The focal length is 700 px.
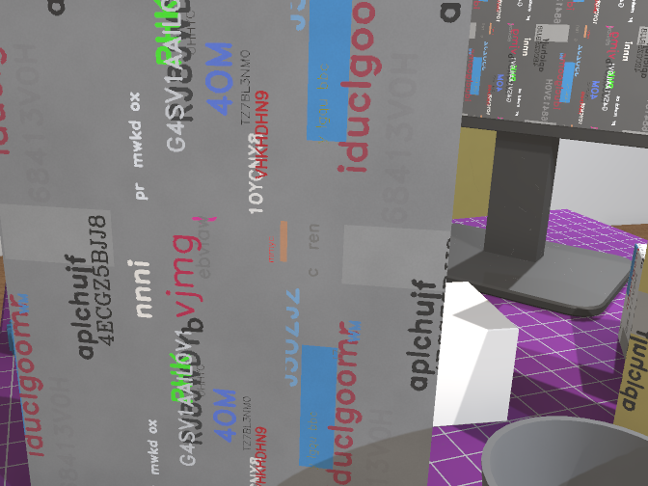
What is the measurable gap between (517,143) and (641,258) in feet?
0.687

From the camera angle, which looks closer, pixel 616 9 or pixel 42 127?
pixel 42 127

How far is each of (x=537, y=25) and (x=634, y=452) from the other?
466 mm

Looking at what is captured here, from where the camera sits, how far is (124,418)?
0.331m

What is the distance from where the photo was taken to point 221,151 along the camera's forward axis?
0.285m

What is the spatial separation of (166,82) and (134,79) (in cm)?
1.3

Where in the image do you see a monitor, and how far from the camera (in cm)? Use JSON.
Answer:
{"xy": [570, 94], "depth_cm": 64.7}

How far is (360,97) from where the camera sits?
0.891ft

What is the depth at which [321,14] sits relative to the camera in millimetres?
264

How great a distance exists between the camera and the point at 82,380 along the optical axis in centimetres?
32.8

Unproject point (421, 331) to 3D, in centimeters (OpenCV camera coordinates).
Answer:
(4.2, 3.8, 30.0)

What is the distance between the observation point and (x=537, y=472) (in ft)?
0.966

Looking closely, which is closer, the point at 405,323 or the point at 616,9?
the point at 405,323

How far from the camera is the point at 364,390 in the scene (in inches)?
12.27

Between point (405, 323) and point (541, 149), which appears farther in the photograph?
point (541, 149)

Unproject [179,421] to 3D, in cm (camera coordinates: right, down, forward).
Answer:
(-6.9, 8.5, 32.8)

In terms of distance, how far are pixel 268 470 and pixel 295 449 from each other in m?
0.018

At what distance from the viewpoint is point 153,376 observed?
0.322 metres
